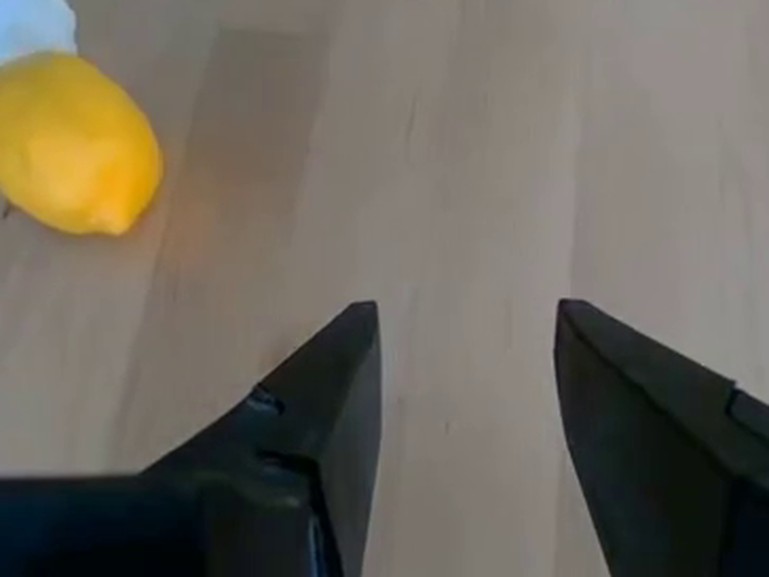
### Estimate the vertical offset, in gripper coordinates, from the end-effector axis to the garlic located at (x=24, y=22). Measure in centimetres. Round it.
up: 4

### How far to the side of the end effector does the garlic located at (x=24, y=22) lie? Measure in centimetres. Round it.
left: 14

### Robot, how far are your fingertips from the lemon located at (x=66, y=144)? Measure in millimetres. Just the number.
158

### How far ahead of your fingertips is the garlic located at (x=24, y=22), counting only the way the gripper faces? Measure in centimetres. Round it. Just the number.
16

